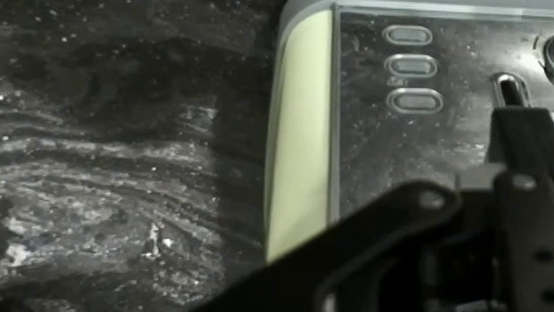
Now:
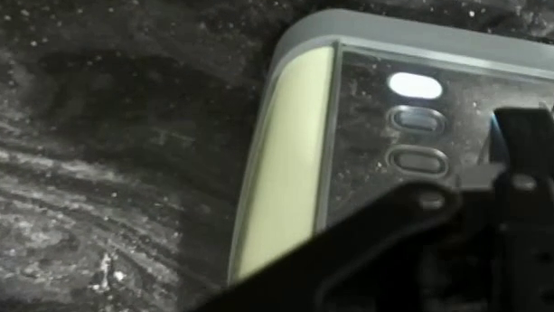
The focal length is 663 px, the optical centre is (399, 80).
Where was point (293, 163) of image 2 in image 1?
[306, 114]
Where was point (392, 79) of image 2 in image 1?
[389, 31]
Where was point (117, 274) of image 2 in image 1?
[166, 241]
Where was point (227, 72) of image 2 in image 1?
[240, 45]
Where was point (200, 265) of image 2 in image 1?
[238, 225]
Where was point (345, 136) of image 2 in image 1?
[355, 89]
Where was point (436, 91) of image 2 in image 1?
[429, 38]
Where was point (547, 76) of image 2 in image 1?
[528, 14]
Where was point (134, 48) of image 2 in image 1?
[153, 33]
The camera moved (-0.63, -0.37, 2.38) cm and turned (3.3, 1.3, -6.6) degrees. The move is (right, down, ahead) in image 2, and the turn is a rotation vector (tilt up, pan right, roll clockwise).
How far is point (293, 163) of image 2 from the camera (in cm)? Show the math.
Match in image 1: (306, 114)
Lens distortion: small
Corrected for the turn = (306, 114) rotated by (-3.3, -1.3, 6.6) degrees = (285, 141)
Shift in y = 141 - 163 = -22 px
Pixels from centre = 141 - 80 = 61 px
Depth = (focal length * move down - pixels from centre * move ahead) / shift = (663 * (-0.37) - 61 * 2.38) / (-22) = (-245.31 - 145.18) / (-22) = -390.49 / (-22) = 17.7 cm
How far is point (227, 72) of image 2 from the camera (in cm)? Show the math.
Match in image 1: (240, 45)
Lens distortion: small
Corrected for the turn = (240, 45) rotated by (-3.3, -1.3, 6.6) degrees = (227, 64)
Shift in y = 64 - 72 = -8 px, too small to triangulate
Estimated depth ≈ 24.9 cm
